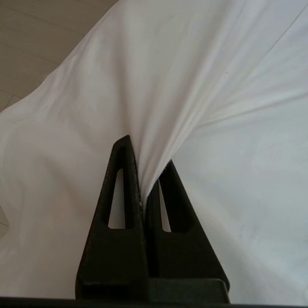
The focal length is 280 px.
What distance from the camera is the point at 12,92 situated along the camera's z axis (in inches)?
33.70

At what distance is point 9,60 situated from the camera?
916 millimetres

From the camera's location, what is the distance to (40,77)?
920 mm

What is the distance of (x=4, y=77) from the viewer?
2.869ft

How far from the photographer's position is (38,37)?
1.004 meters

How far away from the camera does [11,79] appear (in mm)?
881

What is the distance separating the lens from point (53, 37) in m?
1.028

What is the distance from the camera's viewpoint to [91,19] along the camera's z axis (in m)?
1.153
